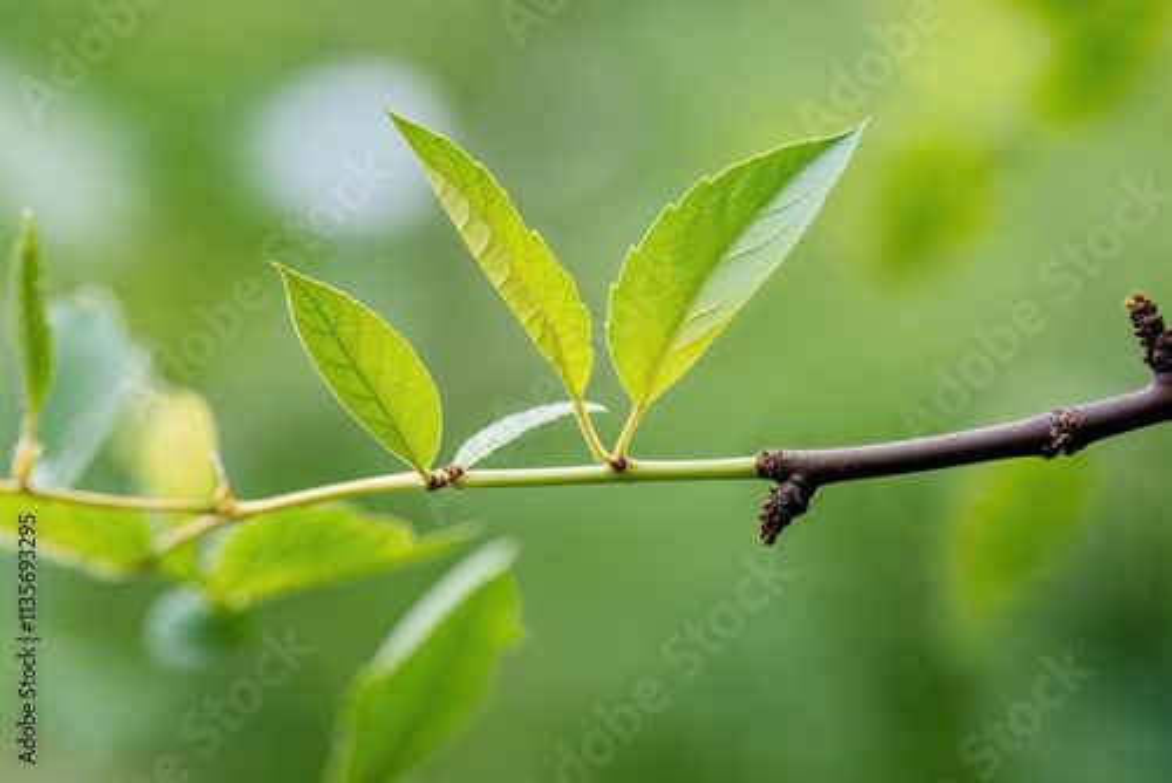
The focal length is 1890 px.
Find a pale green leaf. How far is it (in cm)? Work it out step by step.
Pixel: (509, 256)
Edge pixels: (394, 116), (589, 378)
Apparent span = √((589 − 394)² + (378 − 116)²) = 327 px
Actual span ≈ 3.8 cm
Distance = focal length × actual span ÷ apparent span = 1890 × 3.8 ÷ 327 = 22.0 cm
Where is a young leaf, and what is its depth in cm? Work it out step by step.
Pixel: (713, 259)
Edge pixels: (615, 369), (859, 127)
Apparent span = √((859 − 615)² + (369 − 127)²) = 344 px
Actual span ≈ 4.0 cm
Distance = focal length × actual span ÷ apparent span = 1890 × 4.0 ÷ 344 = 22.0 cm
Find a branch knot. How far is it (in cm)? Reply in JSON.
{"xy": [784, 507], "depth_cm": 21.9}
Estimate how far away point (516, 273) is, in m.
0.222
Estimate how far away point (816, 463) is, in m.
0.219
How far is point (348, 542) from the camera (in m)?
0.302
